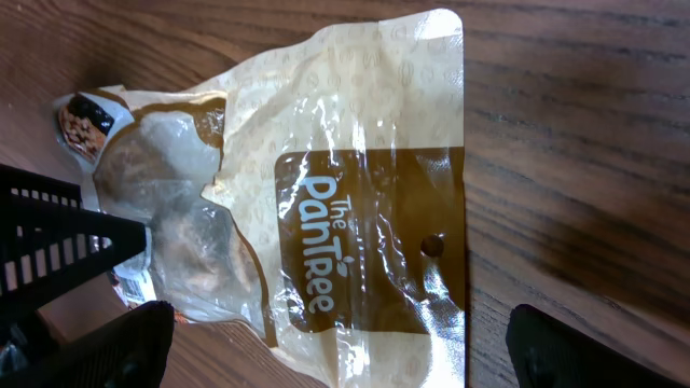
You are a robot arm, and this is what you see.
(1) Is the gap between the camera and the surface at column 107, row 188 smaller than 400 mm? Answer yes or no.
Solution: yes
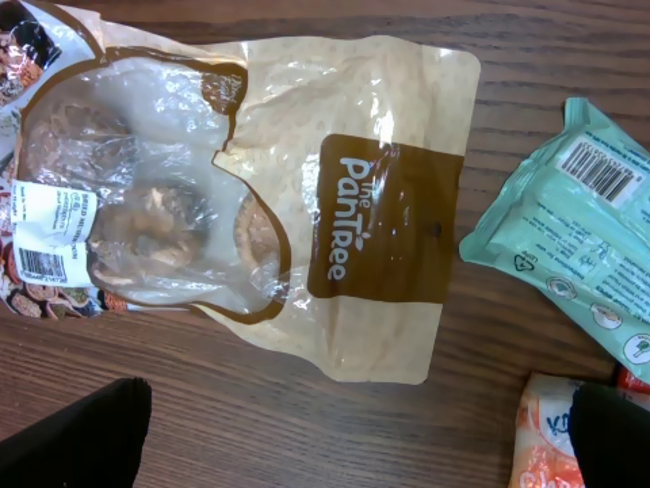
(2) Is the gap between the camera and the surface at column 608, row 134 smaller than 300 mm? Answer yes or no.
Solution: yes
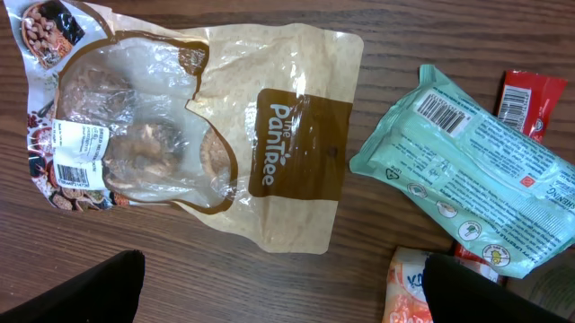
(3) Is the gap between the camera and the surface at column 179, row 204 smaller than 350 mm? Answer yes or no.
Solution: yes
